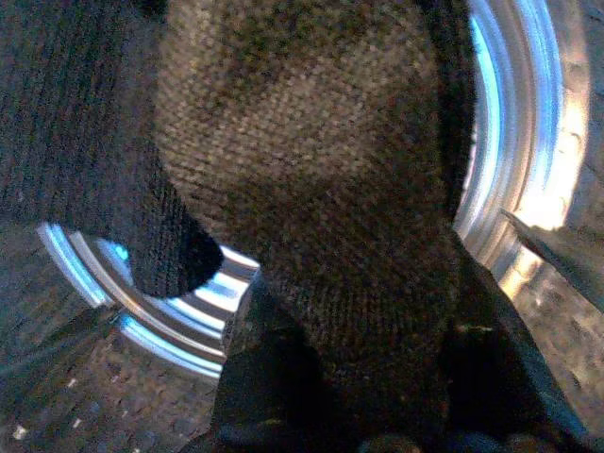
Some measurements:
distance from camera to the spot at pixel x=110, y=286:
18 inches.
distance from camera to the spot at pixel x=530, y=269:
17 inches.
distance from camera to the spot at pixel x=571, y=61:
14 inches.
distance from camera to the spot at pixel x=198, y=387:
18 inches.
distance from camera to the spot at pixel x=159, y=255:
3 inches.
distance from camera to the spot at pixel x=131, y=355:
17 inches.
